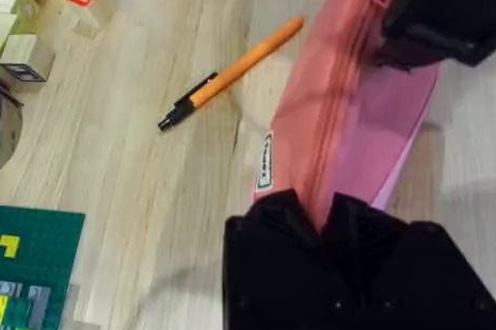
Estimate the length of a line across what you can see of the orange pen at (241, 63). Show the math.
Actual size ≈ 14.4 cm
Opposite edges: (158, 125), (303, 18)
Apparent size = sqrt((303 - 158)^2 + (125 - 18)^2) = 180 px
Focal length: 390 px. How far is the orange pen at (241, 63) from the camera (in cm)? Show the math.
Depth = focal length * actual size / apparent size = 390 * 14.4 / 180 = 31.2 cm
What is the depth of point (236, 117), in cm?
30.2
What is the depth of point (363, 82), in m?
0.198
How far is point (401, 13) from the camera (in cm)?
14.6
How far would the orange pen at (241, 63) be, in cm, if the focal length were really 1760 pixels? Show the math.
Depth = focal length * actual size / apparent size = 1760 * 14.4 / 180 = 140.8 cm
